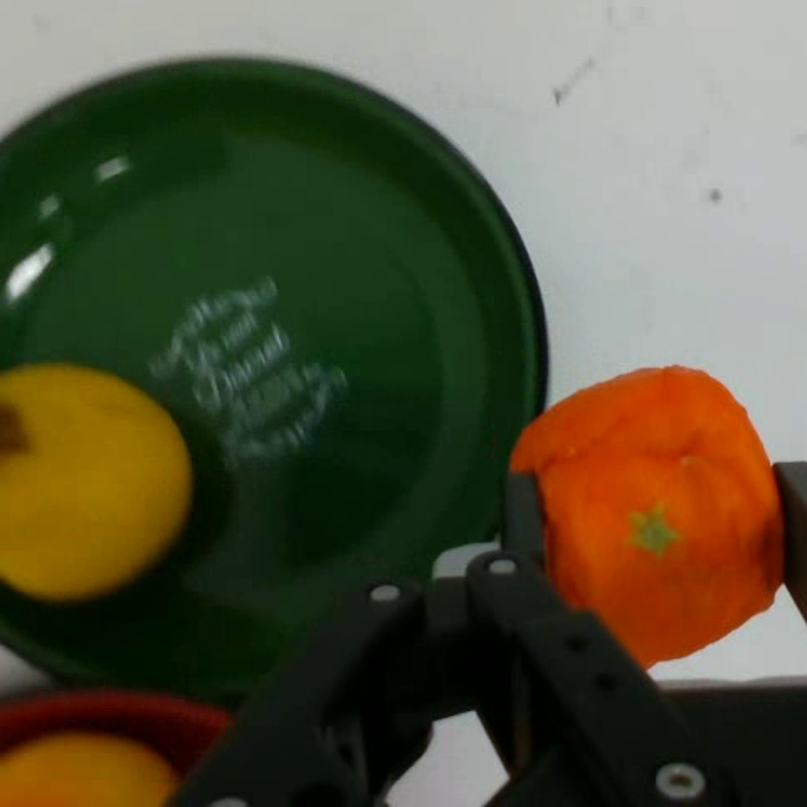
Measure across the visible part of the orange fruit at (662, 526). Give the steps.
True span ≈ 5.5 cm
Opposite edges: (609, 381), (707, 646)
Span in pixels = √((707 - 609)² + (646 - 381)²) = 283 px
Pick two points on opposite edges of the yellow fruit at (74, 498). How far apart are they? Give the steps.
True span ≈ 7.6 cm
Opposite edges: (74, 367), (74, 601)
Span in pixels = 601 - 367 = 234 px
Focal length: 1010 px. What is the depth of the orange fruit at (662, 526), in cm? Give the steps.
Depth = focal length · true span / span in pixels = 1010 · 5.5 / 283 = 19.6 cm
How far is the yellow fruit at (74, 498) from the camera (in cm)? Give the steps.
Depth = focal length · true span / span in pixels = 1010 · 7.6 / 234 = 32.8 cm
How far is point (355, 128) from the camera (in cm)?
38.3
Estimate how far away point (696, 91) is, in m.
0.406
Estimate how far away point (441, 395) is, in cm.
37.8
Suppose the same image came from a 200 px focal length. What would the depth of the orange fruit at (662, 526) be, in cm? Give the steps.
Depth = focal length · true span / span in pixels = 200 · 5.5 / 283 = 3.9 cm
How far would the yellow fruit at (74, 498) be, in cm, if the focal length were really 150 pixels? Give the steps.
Depth = focal length · true span / span in pixels = 150 · 7.6 / 234 = 4.9 cm
